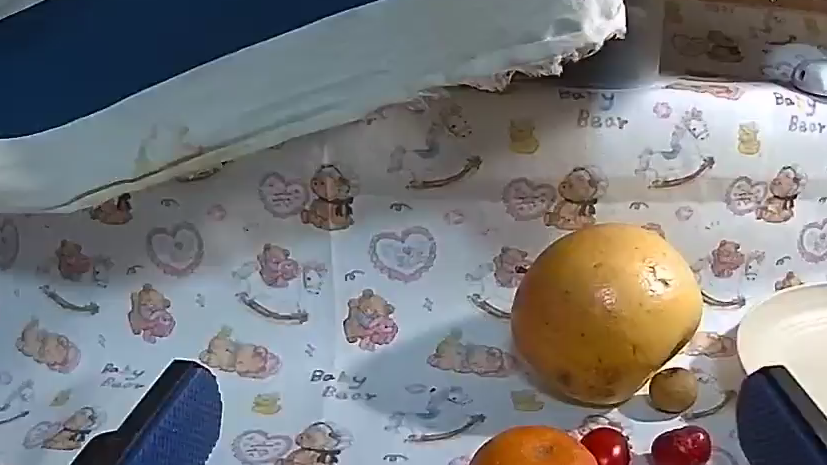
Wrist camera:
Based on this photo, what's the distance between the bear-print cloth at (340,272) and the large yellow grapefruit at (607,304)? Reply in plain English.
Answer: Measured point to point, the bear-print cloth at (340,272) and the large yellow grapefruit at (607,304) are 15.3 centimetres apart.
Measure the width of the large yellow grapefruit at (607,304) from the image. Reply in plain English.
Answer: A grasp on the large yellow grapefruit at (607,304) requires a jaw opening of about 8.6 centimetres.
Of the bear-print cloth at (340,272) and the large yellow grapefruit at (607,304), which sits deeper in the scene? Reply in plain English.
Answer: Given the bear-print cloth at (340,272) and the large yellow grapefruit at (607,304), the farther one from the lens is the bear-print cloth.
